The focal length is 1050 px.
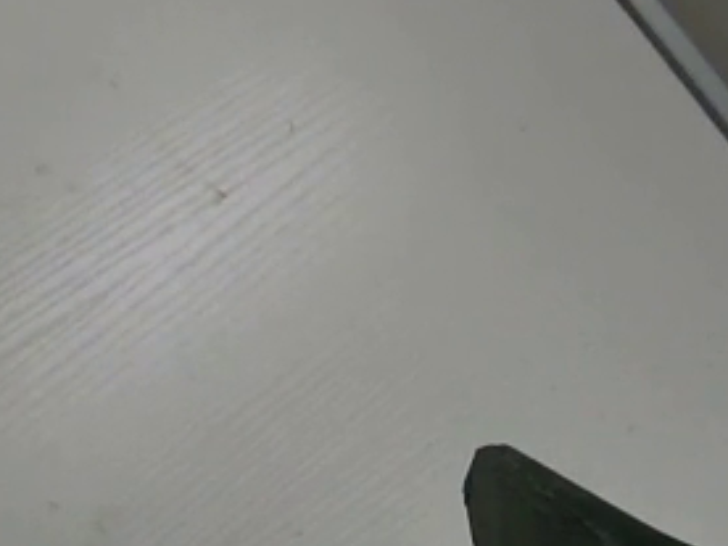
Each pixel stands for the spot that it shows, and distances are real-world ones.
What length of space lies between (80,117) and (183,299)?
7.8 cm

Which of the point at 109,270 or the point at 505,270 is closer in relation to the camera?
the point at 109,270

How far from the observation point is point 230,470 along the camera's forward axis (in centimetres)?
36.5

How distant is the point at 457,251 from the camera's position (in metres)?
0.400

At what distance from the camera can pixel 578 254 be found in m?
0.411

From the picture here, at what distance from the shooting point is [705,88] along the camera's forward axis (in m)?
0.449

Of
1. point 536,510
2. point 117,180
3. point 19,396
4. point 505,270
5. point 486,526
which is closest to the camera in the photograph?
point 536,510

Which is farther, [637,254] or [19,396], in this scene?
[637,254]

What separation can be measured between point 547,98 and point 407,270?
89 millimetres

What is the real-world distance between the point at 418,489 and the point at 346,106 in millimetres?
145

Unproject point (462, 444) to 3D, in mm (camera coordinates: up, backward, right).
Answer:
(-63, -386, 35)

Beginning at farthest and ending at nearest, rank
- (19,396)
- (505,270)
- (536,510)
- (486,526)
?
(505,270) → (19,396) → (486,526) → (536,510)

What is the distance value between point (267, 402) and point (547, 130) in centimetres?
15.1

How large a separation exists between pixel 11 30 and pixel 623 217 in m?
0.242

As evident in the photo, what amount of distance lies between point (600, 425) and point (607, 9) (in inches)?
6.50

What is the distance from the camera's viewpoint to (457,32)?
0.419 m

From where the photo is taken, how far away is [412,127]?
40.7 centimetres

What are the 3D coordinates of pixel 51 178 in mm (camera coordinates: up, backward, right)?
(35, -372, -114)

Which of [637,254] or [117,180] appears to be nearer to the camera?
[117,180]

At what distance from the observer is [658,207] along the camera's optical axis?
0.422 meters

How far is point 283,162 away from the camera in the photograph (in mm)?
393

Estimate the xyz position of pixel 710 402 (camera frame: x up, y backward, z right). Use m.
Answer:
(-0.049, -0.411, 0.128)

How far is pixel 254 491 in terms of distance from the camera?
0.365 meters
